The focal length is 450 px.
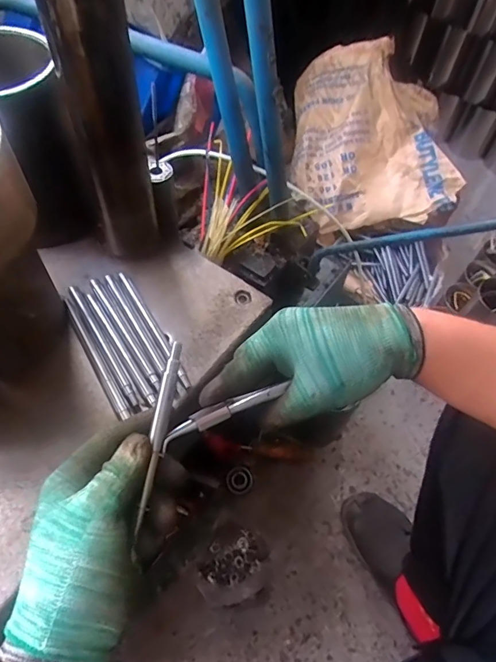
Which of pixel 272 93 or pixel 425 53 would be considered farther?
pixel 425 53

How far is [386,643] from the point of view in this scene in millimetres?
712

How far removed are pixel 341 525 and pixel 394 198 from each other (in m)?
0.675

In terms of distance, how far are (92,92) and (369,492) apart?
773 millimetres

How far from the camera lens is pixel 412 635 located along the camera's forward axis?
0.697 meters

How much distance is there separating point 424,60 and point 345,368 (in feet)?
4.674

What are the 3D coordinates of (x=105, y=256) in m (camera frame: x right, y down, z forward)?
(-0.173, -0.091, 0.548)

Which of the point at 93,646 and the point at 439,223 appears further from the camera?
the point at 439,223

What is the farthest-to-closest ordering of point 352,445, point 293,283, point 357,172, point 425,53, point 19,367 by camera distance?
point 425,53 > point 357,172 > point 352,445 > point 293,283 > point 19,367

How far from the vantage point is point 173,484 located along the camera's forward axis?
317 mm

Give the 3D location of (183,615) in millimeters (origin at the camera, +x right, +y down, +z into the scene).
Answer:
(-103, 453, 718)

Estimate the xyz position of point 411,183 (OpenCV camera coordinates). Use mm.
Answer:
(355, -321, 978)

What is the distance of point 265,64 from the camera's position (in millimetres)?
475

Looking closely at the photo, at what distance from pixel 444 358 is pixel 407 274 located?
0.740 metres

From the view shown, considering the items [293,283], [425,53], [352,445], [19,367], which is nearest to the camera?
[19,367]

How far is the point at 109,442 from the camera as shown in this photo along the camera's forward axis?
12.34 inches

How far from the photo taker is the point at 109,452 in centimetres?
31.1

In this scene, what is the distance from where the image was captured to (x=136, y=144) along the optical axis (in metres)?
0.437

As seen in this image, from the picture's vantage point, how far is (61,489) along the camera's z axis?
0.292m

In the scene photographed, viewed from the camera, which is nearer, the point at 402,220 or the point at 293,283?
the point at 293,283

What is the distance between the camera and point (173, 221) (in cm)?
55.9

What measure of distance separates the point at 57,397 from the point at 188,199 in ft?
1.361

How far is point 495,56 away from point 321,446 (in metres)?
1.202
